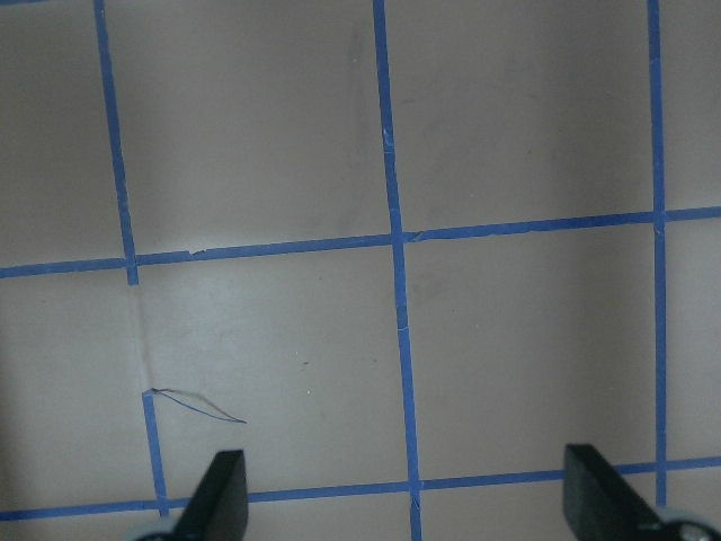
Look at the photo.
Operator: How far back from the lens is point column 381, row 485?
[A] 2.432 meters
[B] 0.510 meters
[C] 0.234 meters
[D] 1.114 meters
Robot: [B]
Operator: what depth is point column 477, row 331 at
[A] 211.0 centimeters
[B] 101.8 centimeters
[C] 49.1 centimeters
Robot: [C]
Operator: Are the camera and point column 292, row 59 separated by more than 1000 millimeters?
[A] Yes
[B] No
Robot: [B]
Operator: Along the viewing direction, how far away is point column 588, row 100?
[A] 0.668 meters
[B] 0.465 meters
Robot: [B]
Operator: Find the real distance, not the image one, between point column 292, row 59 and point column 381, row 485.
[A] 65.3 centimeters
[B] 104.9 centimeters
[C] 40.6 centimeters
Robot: [C]
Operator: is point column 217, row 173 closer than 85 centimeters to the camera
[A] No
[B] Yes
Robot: [B]
